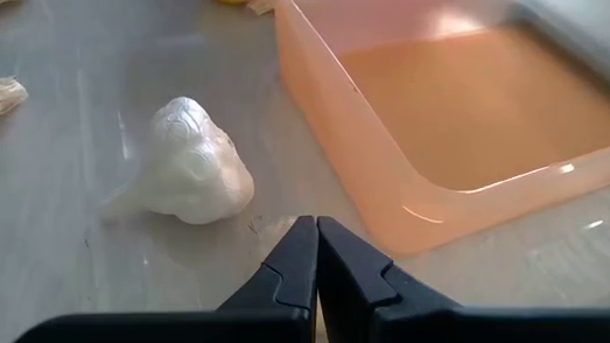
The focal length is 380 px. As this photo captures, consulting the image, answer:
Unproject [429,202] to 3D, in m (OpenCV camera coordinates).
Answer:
(0.048, 0.012, 0.149)

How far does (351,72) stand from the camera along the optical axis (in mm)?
287

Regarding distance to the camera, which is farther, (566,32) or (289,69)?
(566,32)

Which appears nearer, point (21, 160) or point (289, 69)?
point (21, 160)

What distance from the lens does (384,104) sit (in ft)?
0.886

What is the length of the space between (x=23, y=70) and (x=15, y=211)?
11.8cm

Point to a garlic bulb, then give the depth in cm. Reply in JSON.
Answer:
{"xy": [186, 173], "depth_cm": 15.8}

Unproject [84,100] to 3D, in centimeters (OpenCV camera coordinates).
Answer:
(-14.2, -4.5, 23.5)

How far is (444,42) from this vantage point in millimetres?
329

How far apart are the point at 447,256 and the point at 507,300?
0.034 metres

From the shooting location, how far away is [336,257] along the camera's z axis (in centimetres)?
8.0

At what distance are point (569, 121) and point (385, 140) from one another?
0.206 metres

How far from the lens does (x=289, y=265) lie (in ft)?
0.242

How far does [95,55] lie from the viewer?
0.864ft

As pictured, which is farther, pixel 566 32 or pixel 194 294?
pixel 566 32

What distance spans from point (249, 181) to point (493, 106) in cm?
20.0

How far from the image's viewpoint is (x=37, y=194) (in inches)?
7.49

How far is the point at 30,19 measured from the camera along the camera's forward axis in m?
0.281
